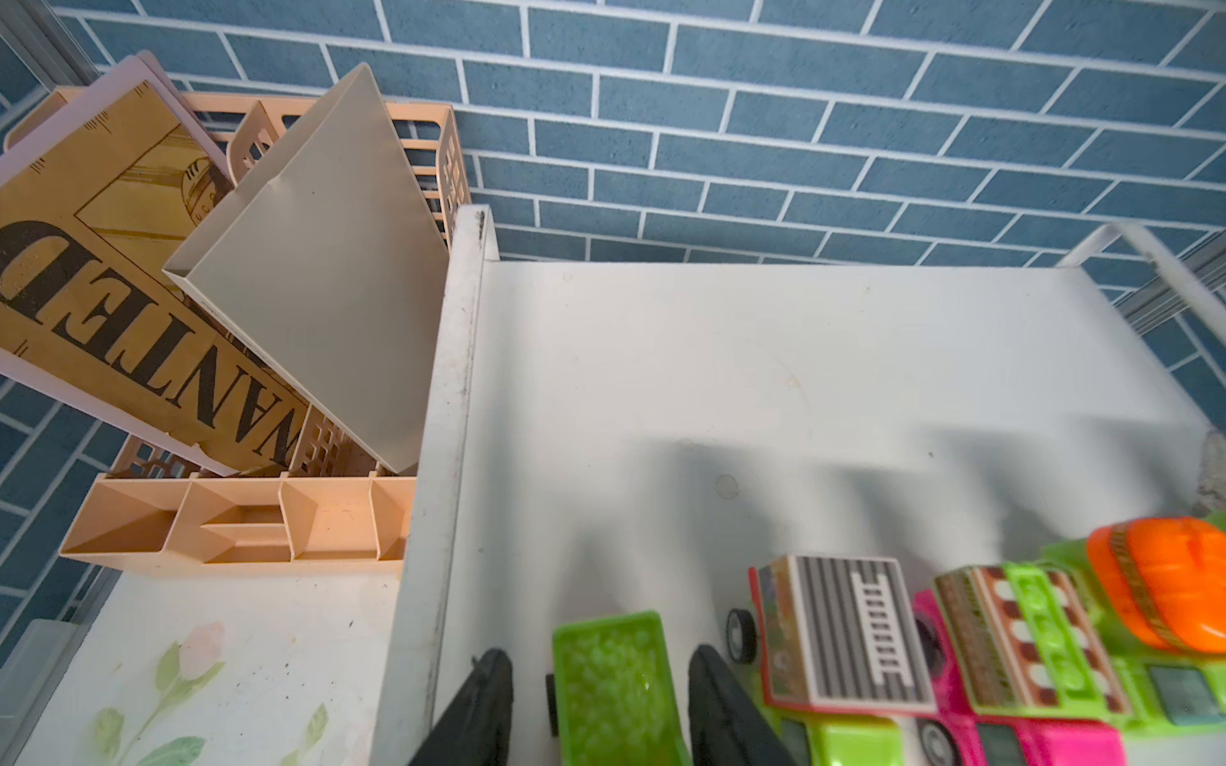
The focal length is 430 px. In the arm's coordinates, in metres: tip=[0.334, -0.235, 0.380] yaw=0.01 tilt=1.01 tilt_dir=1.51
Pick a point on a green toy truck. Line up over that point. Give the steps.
Green toy truck: pixel (613, 689)
Going straight down, the gripper lands at: (599, 653)
Offset right in the image ≈ 0.003 m
Offset up in the image ≈ -0.007 m
Image right, in the arm's axes = (cos(yaw), sin(yaw)) = (cos(0.01), sin(0.01)) = (1.000, 0.010)
Image up, in the arm's axes = (-sin(yaw), cos(yaw)) = (-0.010, 1.000)
Move = offset right · image right + offset up · image up = 0.003 · (1.000, 0.010) + (-0.007) · (-0.010, 1.000) = (0.003, -0.007) m
Target = tip + move = (0.334, -0.235) + (0.003, -0.007) = (0.337, -0.242) m
Distance to move = √(0.003² + (-0.007)²) = 0.008 m
Already lined up (within 0.02 m)? 0.008 < 0.02, so yes
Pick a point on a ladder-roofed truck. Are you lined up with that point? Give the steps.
Ladder-roofed truck: pixel (840, 637)
Going straight down, the gripper lands at: (599, 653)
Offset right in the image ≈ 0.051 m
Offset up in the image ≈ 0.001 m
Image right, in the arm's axes = (cos(yaw), sin(yaw)) = (cos(0.01), sin(0.01)) = (1.000, 0.010)
Image up, in the arm's axes = (-sin(yaw), cos(yaw)) = (-0.010, 1.000)
Move = offset right · image right + offset up · image up = 0.051 · (1.000, 0.010) + 0.001 · (-0.010, 1.000) = (0.051, 0.002) m
Target = tip + move = (0.334, -0.235) + (0.051, 0.002) = (0.385, -0.233) m
Distance to move = √(0.051² + 0.002²) = 0.051 m
Lined up (within 0.02 m)? 0.051 ≥ 0.02, so no
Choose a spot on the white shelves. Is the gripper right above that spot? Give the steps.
White shelves: pixel (730, 366)
Going straight down, the gripper lands at: (599, 653)
Offset right in the image ≈ 0.056 m
Offset up in the image ≈ 0.095 m
Image right, in the arm's axes = (cos(yaw), sin(yaw)) = (cos(0.01), sin(0.01)) = (1.000, 0.010)
Image up, in the arm's axes = (-sin(yaw), cos(yaw)) = (-0.010, 1.000)
Move = offset right · image right + offset up · image up = 0.056 · (1.000, 0.010) + 0.095 · (-0.010, 1.000) = (0.055, 0.096) m
Target = tip + move = (0.334, -0.235) + (0.055, 0.096) = (0.389, -0.139) m
Distance to move = √(0.055² + 0.096²) = 0.111 m
Lined up (within 0.02 m)? 0.111 ≥ 0.02, so no
